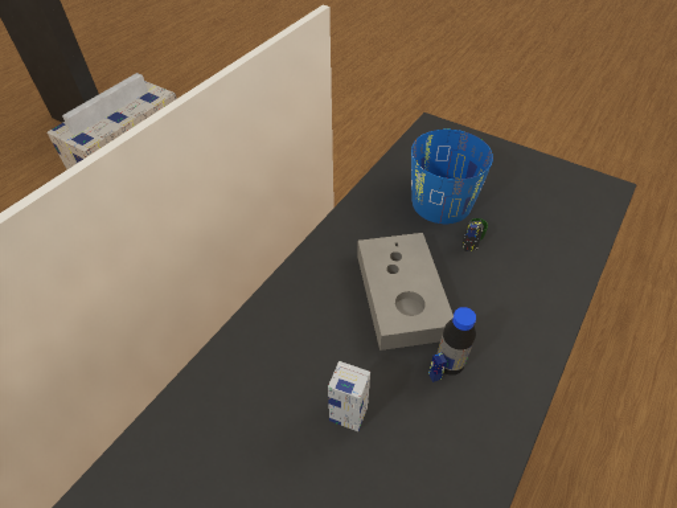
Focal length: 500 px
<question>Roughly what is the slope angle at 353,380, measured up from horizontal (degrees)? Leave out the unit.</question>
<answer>0</answer>
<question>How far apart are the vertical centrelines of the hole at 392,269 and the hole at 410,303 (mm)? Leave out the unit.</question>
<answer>75</answer>
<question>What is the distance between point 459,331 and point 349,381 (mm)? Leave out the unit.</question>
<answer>172</answer>
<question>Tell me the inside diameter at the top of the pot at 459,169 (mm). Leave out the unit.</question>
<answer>148</answer>
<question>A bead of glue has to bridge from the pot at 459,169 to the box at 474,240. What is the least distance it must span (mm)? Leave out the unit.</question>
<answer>50</answer>
